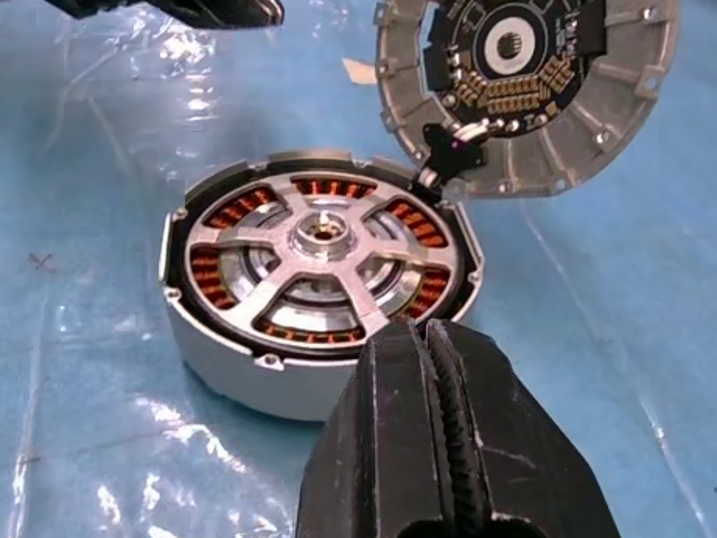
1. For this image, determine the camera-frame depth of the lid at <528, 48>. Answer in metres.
Close to 0.176 metres.
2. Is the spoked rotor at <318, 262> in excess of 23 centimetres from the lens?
No
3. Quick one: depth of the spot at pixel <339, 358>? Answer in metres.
It's about 0.152 metres away.
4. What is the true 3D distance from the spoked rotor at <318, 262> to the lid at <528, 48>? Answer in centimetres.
Just about 8.5 centimetres.
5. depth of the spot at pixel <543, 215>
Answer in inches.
Roughly 10.1 inches.
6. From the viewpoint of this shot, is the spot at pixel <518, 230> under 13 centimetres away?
No
